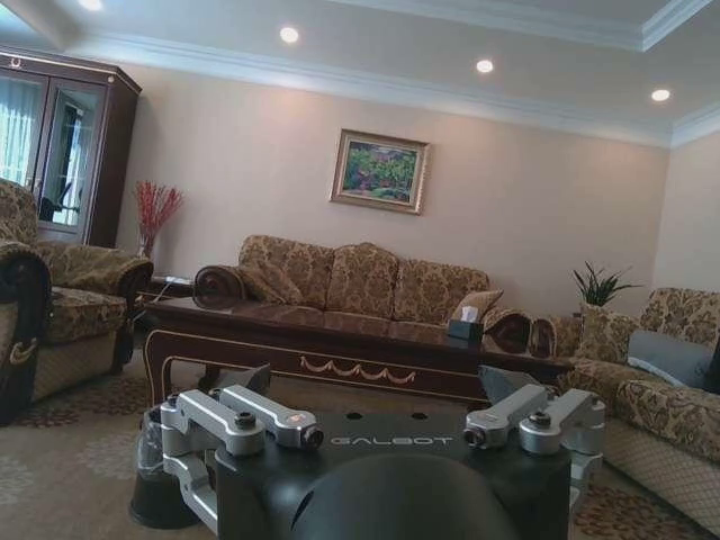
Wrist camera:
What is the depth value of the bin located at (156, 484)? 113.0 cm
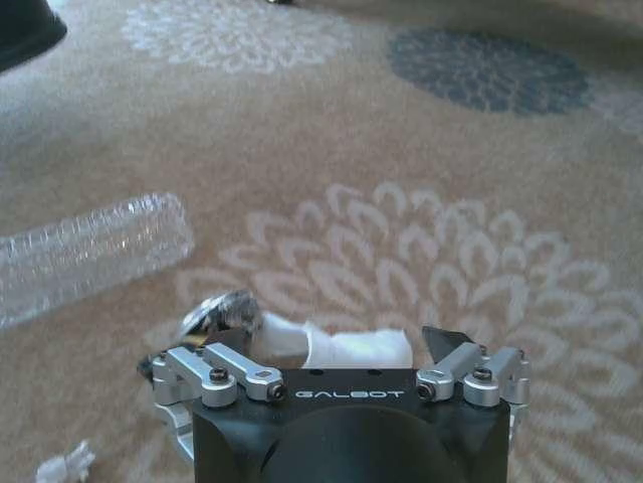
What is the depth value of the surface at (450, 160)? 49.1 cm
